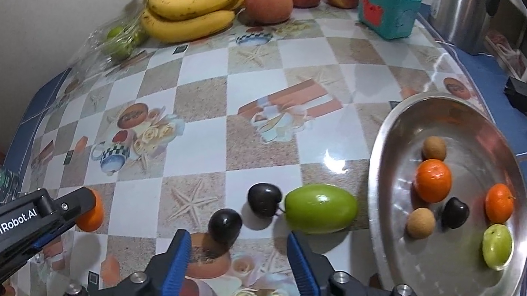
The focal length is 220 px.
[request] How much jaw opening does the green fruit require? (Unit: centimeters)
[reply] 3.5 centimeters
[request] Depth to the metal bowl, please. (Unit: centimeters)
[reply] 15.8 centimeters
